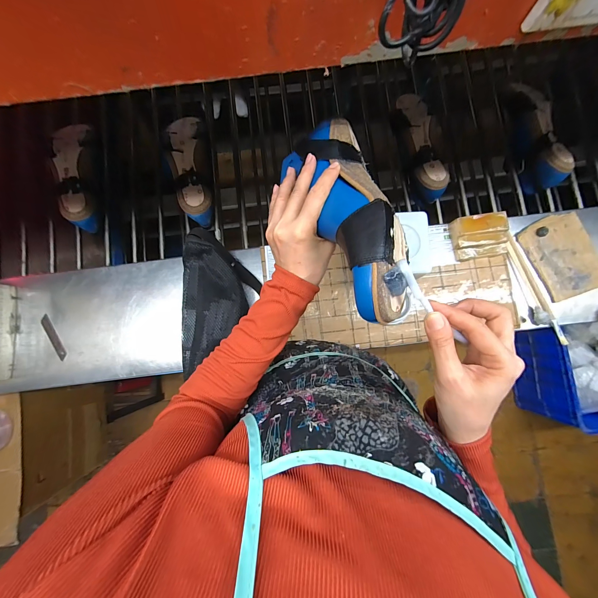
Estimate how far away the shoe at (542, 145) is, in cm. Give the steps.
Edge pixels: (515, 82), (551, 188)
Physical size parallel to the image plane ≈ 25.3 cm
Apparent size = sqrt((551 - 515)^2 + (188 - 82)^2) = 112 px
Focal length ≈ 280 px
Depth = focal length * physical size / apparent size = 280 * 25.3 / 112 = 63.2 cm
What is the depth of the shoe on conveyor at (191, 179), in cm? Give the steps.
Edge pixels: (187, 115), (198, 225)
Physical size parallel to the image plane ≈ 24.6 cm
Apparent size = sqrt((198 - 187)^2 + (225 - 115)^2) = 111 px
Depth = focal length * physical size / apparent size = 280 * 24.6 / 111 = 62.1 cm
